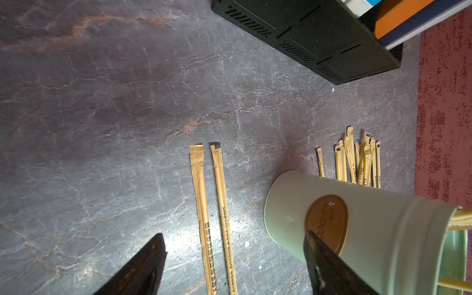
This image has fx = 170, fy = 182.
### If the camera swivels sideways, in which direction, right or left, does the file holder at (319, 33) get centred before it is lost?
right

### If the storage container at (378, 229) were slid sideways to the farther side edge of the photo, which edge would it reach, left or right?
left

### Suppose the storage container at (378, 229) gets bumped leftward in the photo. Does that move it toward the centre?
yes

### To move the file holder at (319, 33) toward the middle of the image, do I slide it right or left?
left

